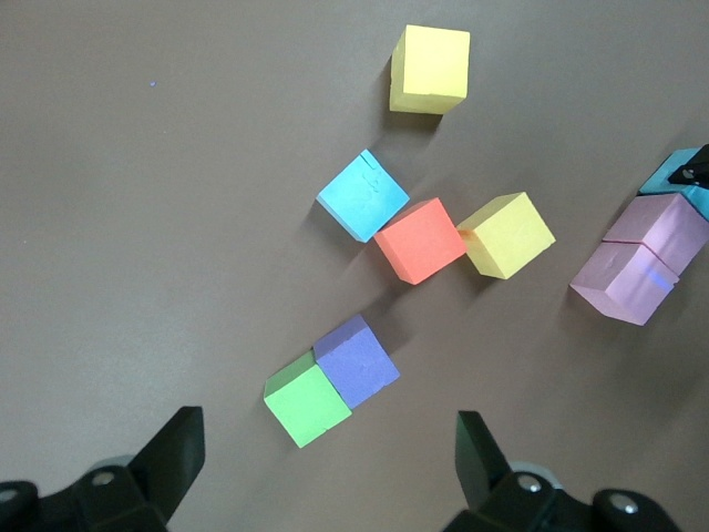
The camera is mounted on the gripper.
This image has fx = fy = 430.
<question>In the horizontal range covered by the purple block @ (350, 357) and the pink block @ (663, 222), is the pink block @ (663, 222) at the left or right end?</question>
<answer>Right</answer>
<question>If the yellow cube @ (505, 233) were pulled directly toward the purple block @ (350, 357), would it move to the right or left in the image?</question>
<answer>Left</answer>
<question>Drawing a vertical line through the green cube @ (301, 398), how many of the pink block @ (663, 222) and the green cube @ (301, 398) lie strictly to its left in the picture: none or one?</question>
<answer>None</answer>
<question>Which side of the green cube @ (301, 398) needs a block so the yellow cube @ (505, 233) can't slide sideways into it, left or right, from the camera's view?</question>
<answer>Right</answer>
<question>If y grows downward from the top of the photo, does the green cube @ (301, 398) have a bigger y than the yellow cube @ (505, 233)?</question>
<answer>Yes</answer>
